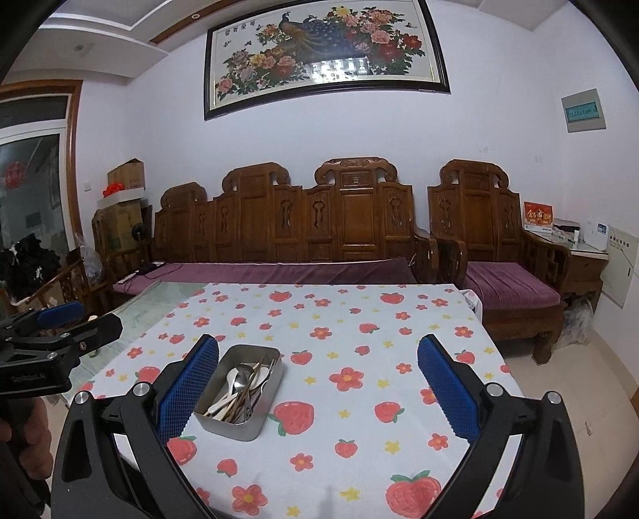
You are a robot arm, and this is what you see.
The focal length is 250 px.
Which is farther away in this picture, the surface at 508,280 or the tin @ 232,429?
The surface at 508,280.
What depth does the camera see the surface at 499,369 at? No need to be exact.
~400 mm.
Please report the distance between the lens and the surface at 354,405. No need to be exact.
~398 mm.
